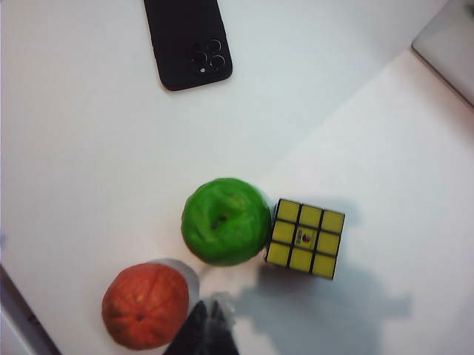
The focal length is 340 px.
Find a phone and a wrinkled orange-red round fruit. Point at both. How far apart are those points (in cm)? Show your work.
Phone: at (187, 27), depth ≈ 37.3 cm
Wrinkled orange-red round fruit: at (145, 302), depth ≈ 26.4 cm
Difference in the image plane ≈ 26.3 cm
Depth difference = 37.3 − 26.4 = 10.9 cm
Distance = √(difference in the image plane² + depth difference²) = √(26.3² + 10.9²) = 28.5 cm
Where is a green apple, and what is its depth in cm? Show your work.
Position in the image: (226, 214)
Edge pixels: (181, 221), (269, 221)
Size in the image = 269 − 181 = 88 px
Actual size ≈ 7.3 cm
Distance = focal length × actual size / size in the image = 340 × 7.3 / 88 = 28.2 cm
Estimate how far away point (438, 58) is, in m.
0.35
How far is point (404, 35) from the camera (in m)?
0.37
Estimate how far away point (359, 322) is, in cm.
32.1
